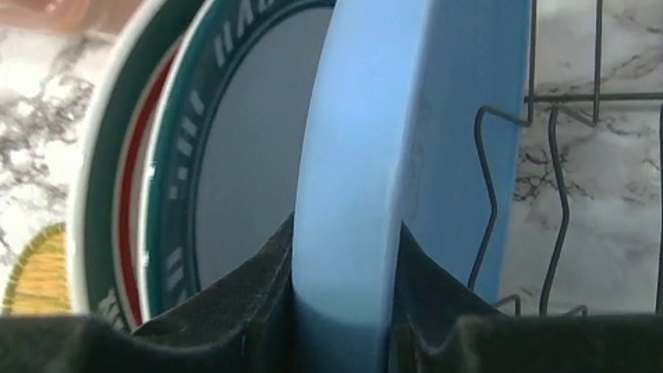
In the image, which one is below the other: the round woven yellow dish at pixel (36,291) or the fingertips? The round woven yellow dish at pixel (36,291).
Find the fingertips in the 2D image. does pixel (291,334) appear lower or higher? Lower.
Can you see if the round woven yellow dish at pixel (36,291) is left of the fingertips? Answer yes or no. Yes.
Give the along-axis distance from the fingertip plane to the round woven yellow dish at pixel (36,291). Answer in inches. 4.9in.
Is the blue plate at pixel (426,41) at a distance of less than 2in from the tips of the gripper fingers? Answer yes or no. No.
